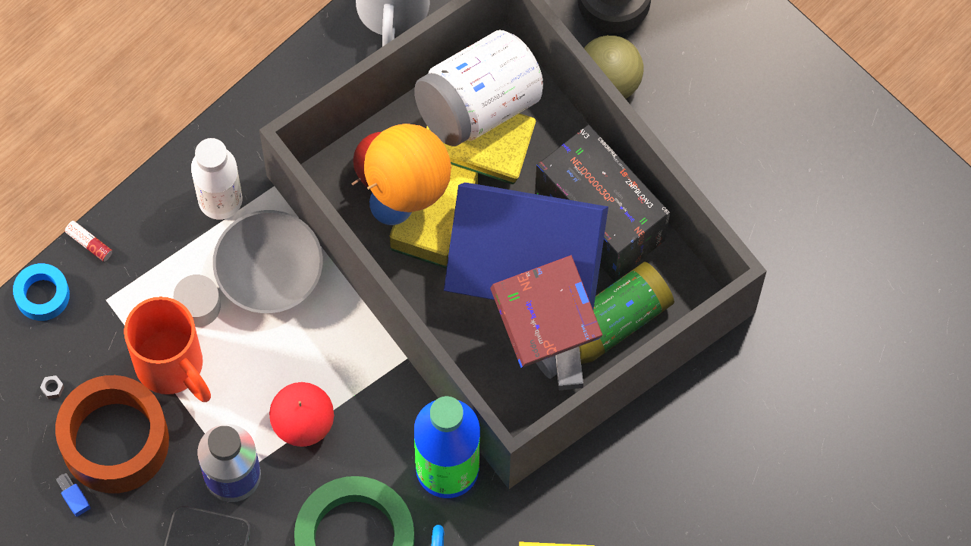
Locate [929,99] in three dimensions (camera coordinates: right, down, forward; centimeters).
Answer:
(57.9, -22.6, 402.2)

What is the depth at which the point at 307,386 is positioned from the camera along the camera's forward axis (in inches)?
115.30

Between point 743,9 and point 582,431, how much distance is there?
48.2cm

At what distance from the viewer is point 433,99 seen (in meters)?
2.941

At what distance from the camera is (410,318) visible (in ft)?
9.441

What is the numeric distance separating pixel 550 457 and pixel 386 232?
0.281m

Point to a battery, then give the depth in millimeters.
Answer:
(88, 241), 3014 millimeters

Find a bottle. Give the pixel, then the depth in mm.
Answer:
(216, 180), 2950 mm

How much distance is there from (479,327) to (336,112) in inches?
9.89

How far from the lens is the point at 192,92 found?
4018 millimetres

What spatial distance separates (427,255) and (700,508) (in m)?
0.361

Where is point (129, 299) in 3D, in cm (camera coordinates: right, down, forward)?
(-34.7, 2.6, 300.9)

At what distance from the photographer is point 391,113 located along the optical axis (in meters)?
3.074

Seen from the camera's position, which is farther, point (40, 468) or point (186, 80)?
point (186, 80)

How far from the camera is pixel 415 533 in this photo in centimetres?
293.1

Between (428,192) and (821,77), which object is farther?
(821,77)

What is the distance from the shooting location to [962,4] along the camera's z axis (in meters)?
4.068

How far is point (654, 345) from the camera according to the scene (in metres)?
2.870

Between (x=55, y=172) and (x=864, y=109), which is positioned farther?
(x=55, y=172)
